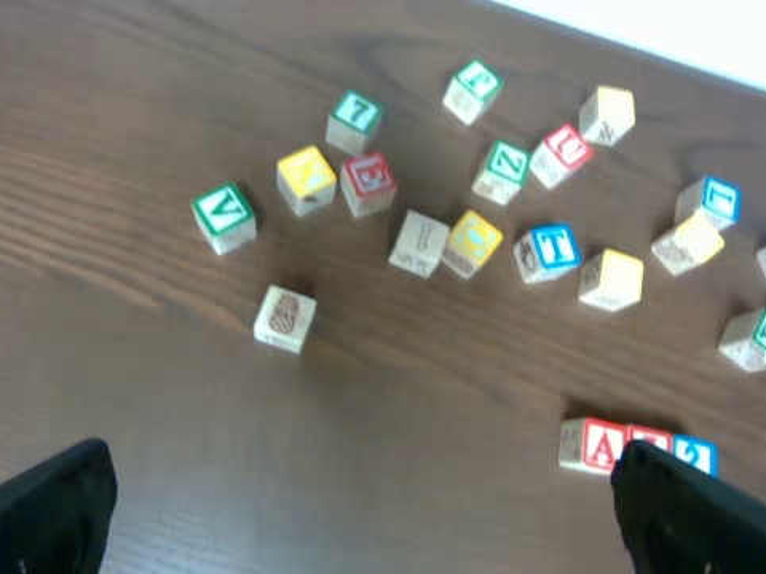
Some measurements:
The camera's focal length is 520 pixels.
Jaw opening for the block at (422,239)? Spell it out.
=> Three centimetres
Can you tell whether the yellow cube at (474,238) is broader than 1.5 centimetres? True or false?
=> True
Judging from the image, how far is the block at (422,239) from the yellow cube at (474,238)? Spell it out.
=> Four centimetres
